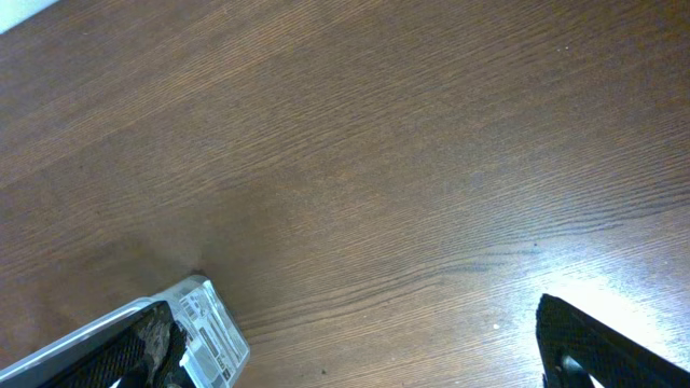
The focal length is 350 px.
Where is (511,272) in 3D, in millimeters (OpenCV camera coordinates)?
(166, 78, 341)

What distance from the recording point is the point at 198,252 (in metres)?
0.384

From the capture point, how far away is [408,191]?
344 mm

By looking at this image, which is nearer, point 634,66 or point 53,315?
point 634,66

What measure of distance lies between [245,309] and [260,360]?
61 millimetres

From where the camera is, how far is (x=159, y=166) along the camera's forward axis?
37.7 centimetres

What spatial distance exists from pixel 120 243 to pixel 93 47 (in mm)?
214

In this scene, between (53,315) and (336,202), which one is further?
(53,315)

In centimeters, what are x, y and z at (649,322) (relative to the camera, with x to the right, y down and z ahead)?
(29.3, 12.4, 33.0)

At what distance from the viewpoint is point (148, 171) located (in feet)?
1.246

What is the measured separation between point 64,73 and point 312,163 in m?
0.294

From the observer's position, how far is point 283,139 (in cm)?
35.5

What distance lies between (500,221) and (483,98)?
0.118 meters

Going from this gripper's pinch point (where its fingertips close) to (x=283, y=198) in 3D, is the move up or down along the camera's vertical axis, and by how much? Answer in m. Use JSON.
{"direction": "up", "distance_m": 0.029}

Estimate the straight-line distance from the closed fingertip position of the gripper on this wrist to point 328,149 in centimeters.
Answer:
26.7

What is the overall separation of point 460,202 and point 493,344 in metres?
0.151

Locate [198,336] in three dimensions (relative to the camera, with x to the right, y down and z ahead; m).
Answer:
(-0.129, 0.130, 0.314)

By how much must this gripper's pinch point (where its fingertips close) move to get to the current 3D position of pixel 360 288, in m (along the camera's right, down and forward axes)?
(0.020, 0.064, 0.269)

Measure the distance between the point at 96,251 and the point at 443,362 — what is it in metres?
0.407

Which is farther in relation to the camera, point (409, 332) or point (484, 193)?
point (409, 332)

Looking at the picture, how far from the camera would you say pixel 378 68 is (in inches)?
13.13

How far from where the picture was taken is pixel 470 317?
35.2 centimetres

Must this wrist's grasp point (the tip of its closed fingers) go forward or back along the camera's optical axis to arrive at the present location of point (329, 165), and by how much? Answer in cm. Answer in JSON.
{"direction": "forward", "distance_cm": 25.7}

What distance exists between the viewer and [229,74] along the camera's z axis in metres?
0.354

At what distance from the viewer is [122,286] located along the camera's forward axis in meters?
0.401
